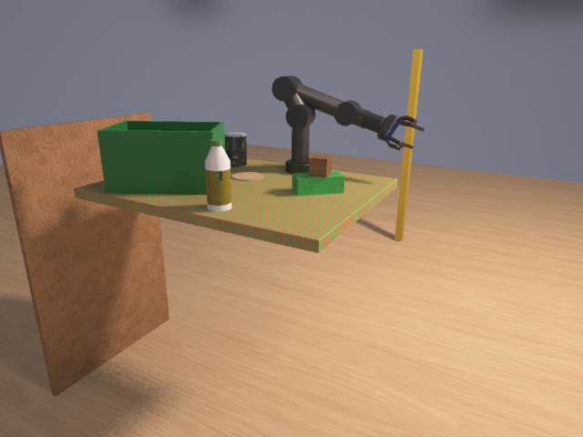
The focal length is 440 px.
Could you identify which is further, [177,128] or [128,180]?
[177,128]

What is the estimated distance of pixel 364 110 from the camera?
1.384 m

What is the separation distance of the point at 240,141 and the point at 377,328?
1.153 metres

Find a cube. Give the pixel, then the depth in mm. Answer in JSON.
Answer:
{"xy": [320, 166], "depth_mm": 1196}

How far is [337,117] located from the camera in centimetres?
140.9

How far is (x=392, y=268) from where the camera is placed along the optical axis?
271.8cm

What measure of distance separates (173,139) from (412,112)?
2030 mm

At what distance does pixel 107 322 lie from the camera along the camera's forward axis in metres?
1.816

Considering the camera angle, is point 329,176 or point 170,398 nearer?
point 329,176

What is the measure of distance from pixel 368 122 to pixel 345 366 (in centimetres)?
102.7

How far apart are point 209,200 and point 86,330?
1012mm

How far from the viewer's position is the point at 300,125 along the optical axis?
1.375 metres

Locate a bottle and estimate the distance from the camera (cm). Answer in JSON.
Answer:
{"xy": [218, 177], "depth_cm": 104.7}

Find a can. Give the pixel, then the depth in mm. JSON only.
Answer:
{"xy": [236, 148], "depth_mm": 1485}

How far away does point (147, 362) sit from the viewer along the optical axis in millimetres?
1848

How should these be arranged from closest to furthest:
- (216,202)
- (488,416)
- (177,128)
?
1. (216,202)
2. (177,128)
3. (488,416)

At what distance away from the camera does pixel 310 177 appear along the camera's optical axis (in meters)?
1.207

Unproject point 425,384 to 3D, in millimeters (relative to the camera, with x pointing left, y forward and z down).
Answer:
(-528, 1743, 654)

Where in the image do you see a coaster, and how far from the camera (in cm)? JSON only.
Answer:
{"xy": [248, 176], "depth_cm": 138.7}

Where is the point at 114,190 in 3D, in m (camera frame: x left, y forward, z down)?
(0.481, 1.204, -0.076)

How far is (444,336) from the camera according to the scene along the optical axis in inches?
80.71
